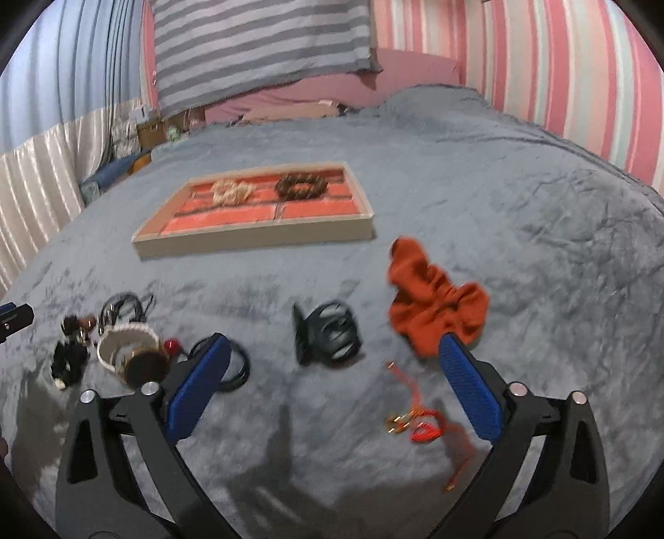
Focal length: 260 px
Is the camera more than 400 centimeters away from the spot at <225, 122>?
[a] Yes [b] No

b

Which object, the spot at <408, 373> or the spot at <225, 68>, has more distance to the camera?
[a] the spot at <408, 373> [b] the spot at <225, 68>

b

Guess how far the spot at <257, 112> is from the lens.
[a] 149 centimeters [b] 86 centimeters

a

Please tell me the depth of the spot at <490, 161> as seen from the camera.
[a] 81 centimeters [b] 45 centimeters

b

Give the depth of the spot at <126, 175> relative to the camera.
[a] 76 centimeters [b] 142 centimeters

b

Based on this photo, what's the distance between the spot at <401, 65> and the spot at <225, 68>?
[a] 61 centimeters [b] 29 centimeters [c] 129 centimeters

c

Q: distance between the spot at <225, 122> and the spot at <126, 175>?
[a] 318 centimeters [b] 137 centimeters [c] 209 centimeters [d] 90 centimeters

d

